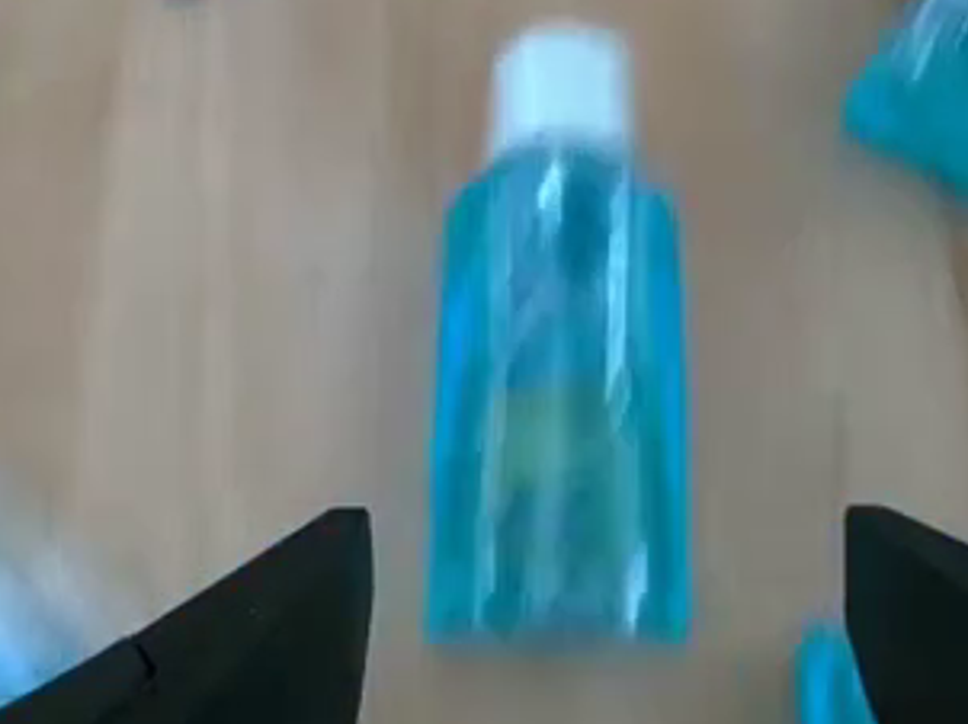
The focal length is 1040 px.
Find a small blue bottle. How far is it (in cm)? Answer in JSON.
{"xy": [559, 382], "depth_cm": 13.8}
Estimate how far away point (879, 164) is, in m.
0.18
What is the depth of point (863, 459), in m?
0.16
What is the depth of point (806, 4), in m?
0.19
